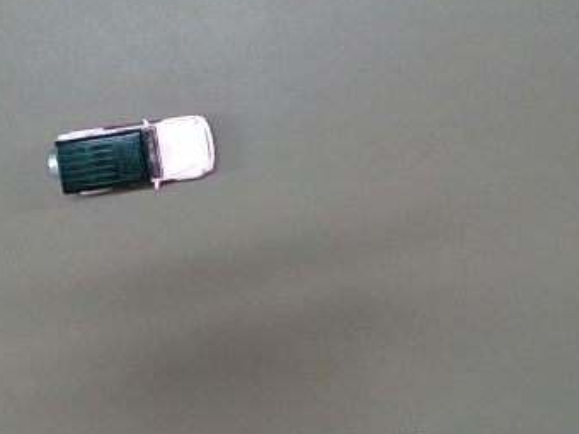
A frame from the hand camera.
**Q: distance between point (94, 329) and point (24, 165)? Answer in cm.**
Approximately 15.4 centimeters

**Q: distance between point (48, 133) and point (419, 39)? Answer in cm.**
Approximately 32.0 centimeters

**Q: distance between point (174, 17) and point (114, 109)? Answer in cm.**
Approximately 9.1 centimeters

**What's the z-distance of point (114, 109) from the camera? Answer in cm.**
Approximately 54.1 centimeters

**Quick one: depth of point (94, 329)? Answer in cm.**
Approximately 57.1 centimeters

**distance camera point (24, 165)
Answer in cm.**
Approximately 54.2 centimeters

